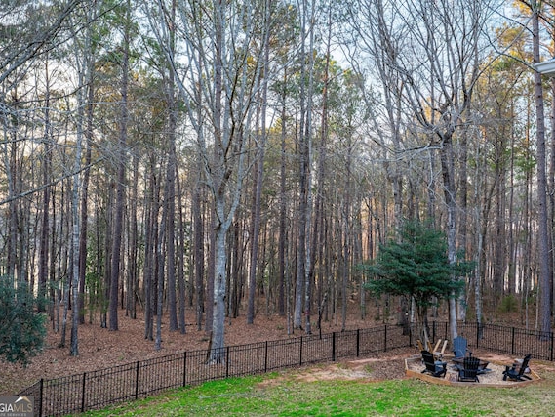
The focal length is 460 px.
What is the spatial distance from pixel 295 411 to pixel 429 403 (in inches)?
96.9

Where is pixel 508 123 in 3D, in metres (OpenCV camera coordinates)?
(11.42, -4.19, 22.69)

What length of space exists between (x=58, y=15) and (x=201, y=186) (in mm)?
17159

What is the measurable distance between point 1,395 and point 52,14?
8.02 meters

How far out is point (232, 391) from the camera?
10.4 m

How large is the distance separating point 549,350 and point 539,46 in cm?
1031

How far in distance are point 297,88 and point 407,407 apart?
15517 millimetres

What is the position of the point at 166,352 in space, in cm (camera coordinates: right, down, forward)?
(-372, 480, 1553)

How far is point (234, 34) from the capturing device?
551 inches

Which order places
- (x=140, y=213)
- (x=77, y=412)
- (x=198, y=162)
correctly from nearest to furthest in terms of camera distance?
1. (x=77, y=412)
2. (x=198, y=162)
3. (x=140, y=213)

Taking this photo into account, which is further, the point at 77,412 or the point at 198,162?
the point at 198,162

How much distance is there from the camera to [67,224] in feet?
90.3

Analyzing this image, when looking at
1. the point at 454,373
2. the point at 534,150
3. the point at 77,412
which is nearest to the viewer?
the point at 77,412

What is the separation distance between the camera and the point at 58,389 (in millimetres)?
10515

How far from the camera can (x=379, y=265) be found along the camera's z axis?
14.5 meters

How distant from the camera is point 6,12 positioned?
27.9 feet

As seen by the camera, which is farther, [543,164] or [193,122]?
[543,164]

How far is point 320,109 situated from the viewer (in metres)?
23.8

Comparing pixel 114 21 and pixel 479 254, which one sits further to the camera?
pixel 479 254

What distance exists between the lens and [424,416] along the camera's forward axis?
739cm

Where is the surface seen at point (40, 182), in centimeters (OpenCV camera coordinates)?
(-1155, -128, 2271)

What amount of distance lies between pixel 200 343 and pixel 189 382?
6.47 m

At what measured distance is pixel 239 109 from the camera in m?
12.7
